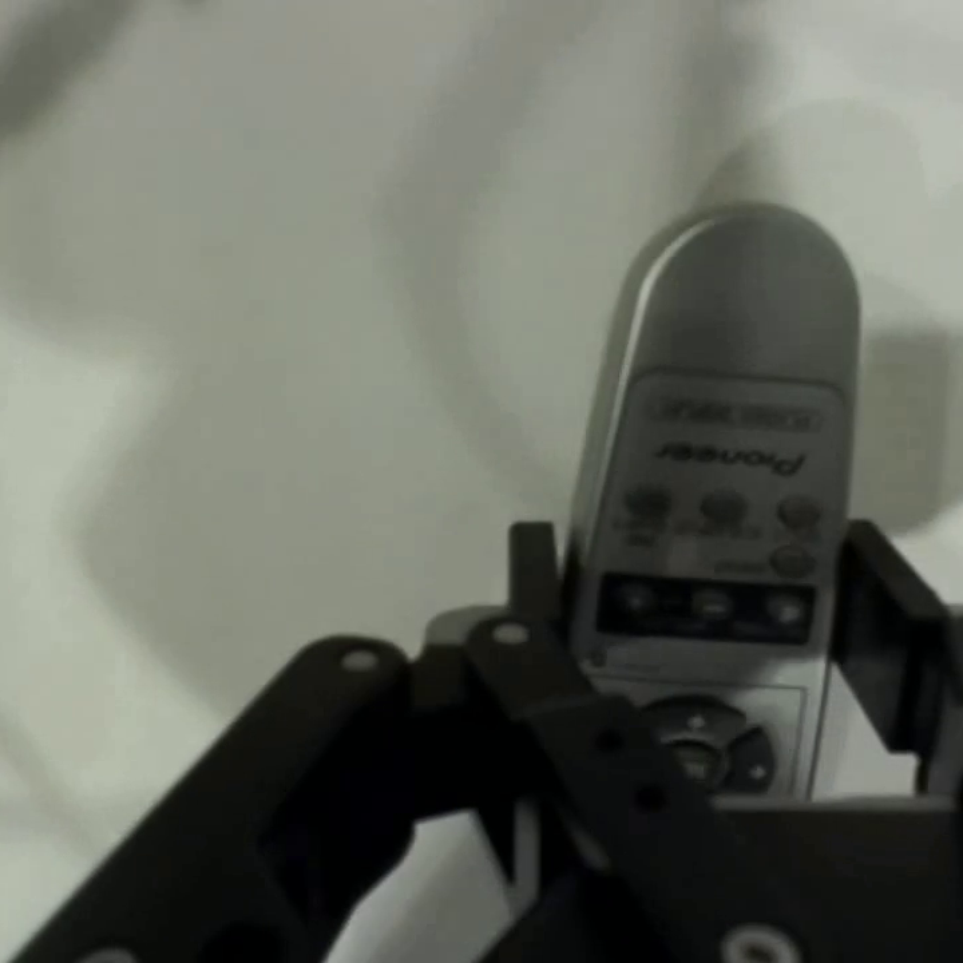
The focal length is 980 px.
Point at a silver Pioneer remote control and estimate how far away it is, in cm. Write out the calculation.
Position in the image: (717, 446)
Opposite edges: (577, 485), (846, 517)
Size in the image = sqrt((846 - 577)^2 + (517 - 485)^2) = 271 px
Actual size ≈ 4.1 cm
Distance from the camera = focal length * actual size / size in the image = 980 * 4.1 / 271 = 14.8 cm
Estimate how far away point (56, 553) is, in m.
0.186
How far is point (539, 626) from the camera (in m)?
0.128
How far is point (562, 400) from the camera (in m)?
0.182
